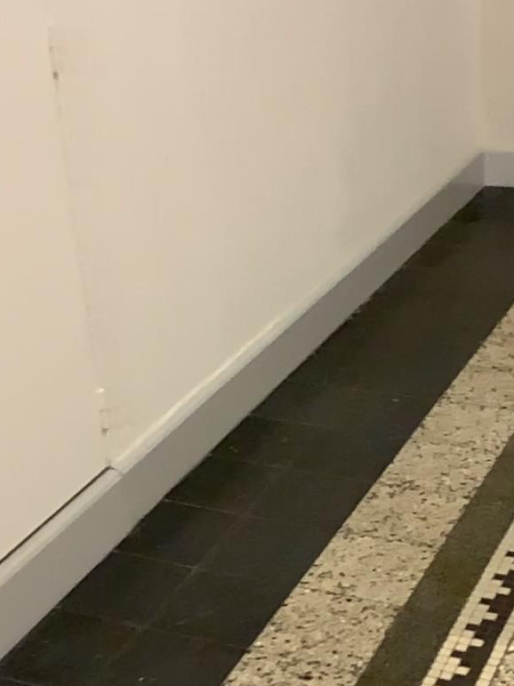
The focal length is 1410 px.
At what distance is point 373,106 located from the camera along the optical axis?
3706 mm

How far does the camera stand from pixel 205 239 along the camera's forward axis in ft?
9.71

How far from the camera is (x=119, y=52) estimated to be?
257cm

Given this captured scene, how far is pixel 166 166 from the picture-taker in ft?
9.09

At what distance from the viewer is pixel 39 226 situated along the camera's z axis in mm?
2381

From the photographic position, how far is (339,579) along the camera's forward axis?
2.47m

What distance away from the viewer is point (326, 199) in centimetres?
350

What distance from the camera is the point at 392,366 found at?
3.32 metres

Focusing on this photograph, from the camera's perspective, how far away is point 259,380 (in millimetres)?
3213
